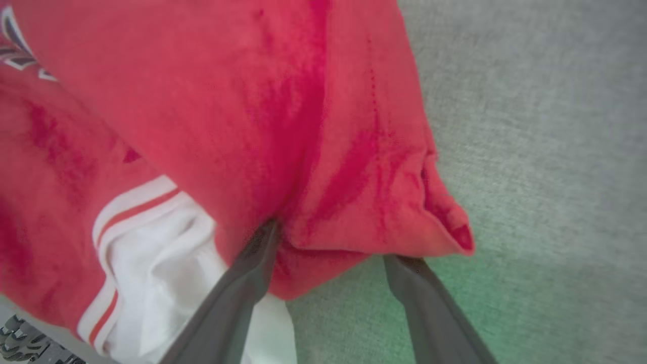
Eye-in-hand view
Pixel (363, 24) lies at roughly 8.6cm from the camera.
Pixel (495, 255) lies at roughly 8.9cm from the camera.
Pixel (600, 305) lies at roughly 8.3cm from the camera.
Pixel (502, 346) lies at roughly 8.9cm from the camera.
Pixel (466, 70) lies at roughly 9.1cm from the camera.
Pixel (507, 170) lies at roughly 8.9cm from the camera.
